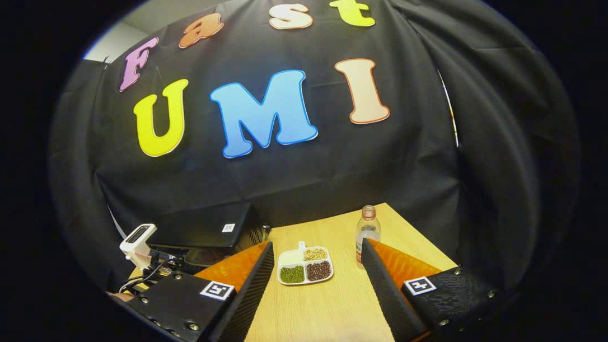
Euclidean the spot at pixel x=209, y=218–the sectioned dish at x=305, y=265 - 32.5 cm
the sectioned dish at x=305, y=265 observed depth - 44.8 cm
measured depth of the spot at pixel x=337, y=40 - 53.1 cm
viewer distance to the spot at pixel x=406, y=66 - 55.4 cm
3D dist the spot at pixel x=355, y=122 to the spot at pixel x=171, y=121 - 70.5 cm
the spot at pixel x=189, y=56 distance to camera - 48.0 cm
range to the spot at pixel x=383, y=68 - 55.9 cm
